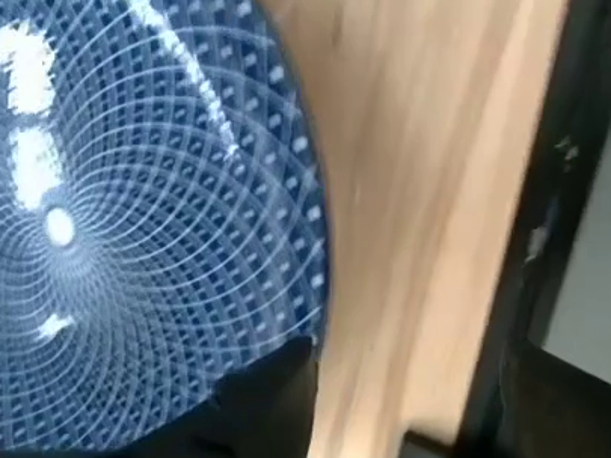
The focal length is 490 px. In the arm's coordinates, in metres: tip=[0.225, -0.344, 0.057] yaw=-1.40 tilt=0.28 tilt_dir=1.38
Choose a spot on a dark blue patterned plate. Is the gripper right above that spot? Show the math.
Dark blue patterned plate: pixel (94, 216)
Spot straight below the gripper: (427, 284)
Offset right in the image ≈ -0.129 m
Offset up in the image ≈ 0.022 m
Image right, in the arm's axes = (cos(yaw), sin(yaw)) = (cos(-1.40), sin(-1.40)) = (0.170, -0.985)
Image up, in the arm's axes = (-sin(yaw), cos(yaw)) = (0.985, 0.170)
Move = offset right * image right + offset up * image up = -0.129 * (0.170, -0.985) + 0.022 * (0.985, 0.170) = (0.000, 0.131) m
Target = tip + move = (0.225, -0.344) + (0.000, 0.131) = (0.225, -0.213) m
Distance to move = sqrt(0.000^2 + 0.131^2) = 0.131 m
Lined up (within 0.02 m)? 0.131 >= 0.02, so no
